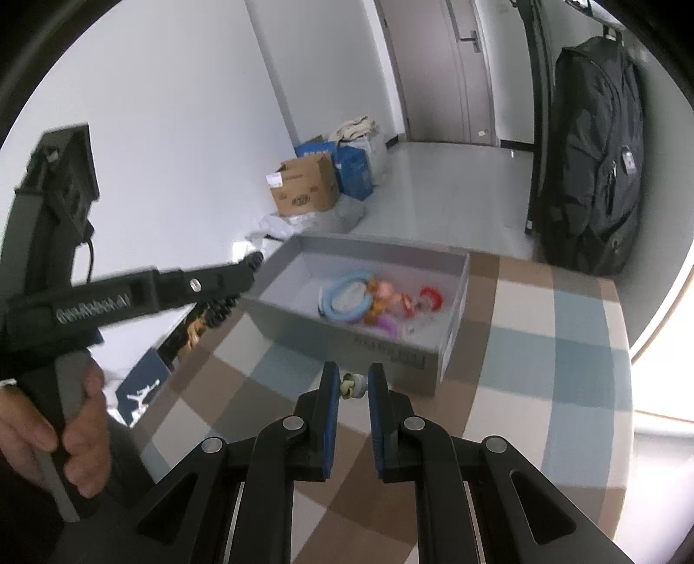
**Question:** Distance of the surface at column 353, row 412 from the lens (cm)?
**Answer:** 19.0 cm

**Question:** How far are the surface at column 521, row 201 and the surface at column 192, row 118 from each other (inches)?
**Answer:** 60.6 in

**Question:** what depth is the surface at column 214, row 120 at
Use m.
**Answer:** 0.779 m

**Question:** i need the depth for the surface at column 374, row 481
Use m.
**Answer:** 0.148 m

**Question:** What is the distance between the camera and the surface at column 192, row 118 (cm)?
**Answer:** 69.9 cm

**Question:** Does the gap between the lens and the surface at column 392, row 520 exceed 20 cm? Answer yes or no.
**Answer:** No

